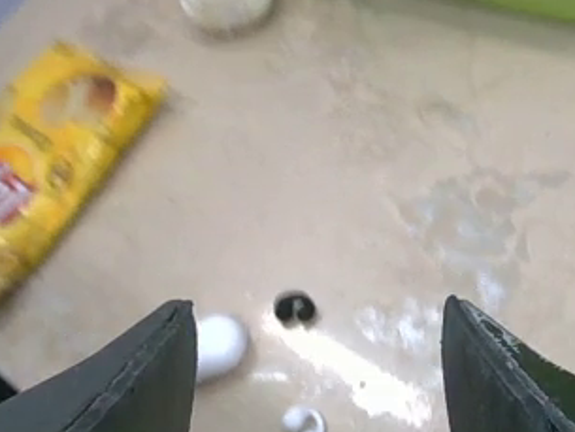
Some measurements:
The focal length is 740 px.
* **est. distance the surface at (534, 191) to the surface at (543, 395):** 418mm.
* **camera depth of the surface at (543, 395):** 91mm.
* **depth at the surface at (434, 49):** 574mm.
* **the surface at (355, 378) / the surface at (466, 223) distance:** 127mm.
